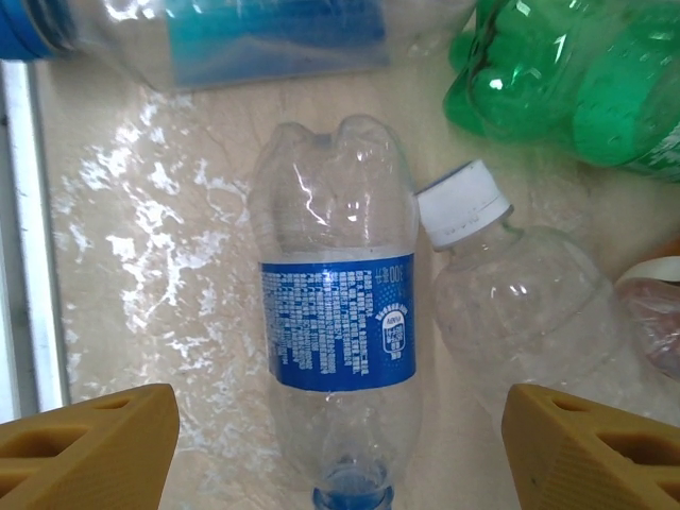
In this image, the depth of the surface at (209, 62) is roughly 0.146 meters.
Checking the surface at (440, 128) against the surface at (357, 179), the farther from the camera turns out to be the surface at (440, 128).
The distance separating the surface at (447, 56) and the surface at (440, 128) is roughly 0.030 meters.
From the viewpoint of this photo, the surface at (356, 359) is 0.131 meters away.
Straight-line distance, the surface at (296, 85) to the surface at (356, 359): 0.118 meters.
